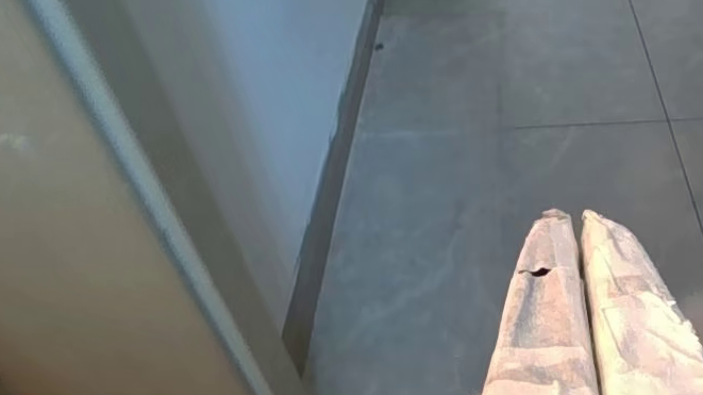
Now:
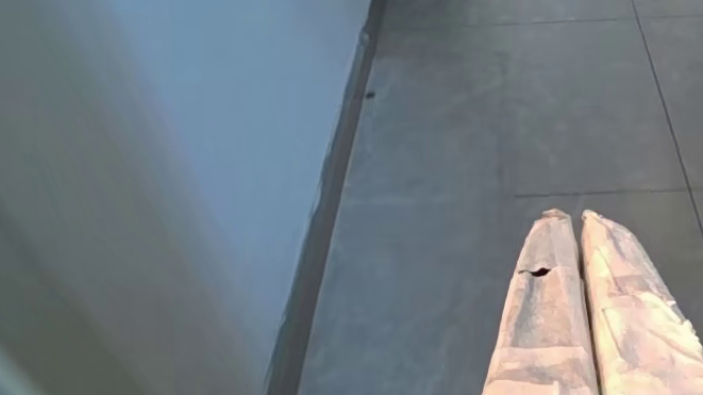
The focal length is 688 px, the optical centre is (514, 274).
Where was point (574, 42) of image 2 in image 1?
[566, 1]
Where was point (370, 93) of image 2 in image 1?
[379, 45]
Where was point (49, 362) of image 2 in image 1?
[160, 155]
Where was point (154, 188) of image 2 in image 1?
[214, 73]
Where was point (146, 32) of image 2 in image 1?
out of view
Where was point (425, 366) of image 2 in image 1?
[434, 263]
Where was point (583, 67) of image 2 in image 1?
[573, 22]
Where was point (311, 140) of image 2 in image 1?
[329, 74]
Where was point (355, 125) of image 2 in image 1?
[366, 71]
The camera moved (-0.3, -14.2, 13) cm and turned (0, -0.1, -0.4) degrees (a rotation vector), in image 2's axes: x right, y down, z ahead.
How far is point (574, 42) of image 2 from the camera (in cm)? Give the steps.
In image 1: (566, 1)
Lens distortion: small
With the camera's turn undone = (566, 1) rotated by (0, 0.1, 0.4) degrees = (569, 1)
Shift in y = 1 - 42 = -41 px
Pixels from centre = 1 - 274 = -273 px
Depth = (focal length * move down - pixels from centre * move ahead) / shift = (688 * (-14.2) - (-273) * 13) / (-41) = (-9769.6 - (-3549)) / (-41) = -6220.6 / (-41) = 151.7 cm
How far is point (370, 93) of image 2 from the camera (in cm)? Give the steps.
In image 1: (379, 45)
Lens distortion: small
With the camera's turn undone = (379, 45) rotated by (0, 0.1, 0.4) degrees = (382, 44)
Shift in y = 44 - 93 = -49 px
Pixels from centre = 44 - 274 = -230 px
Depth = (focal length * move down - pixels from centre * move ahead) / shift = (688 * (-14.2) - (-230) * 13) / (-49) = (-9769.6 - (-2990)) / (-49) = -6779.6 / (-49) = 138.4 cm
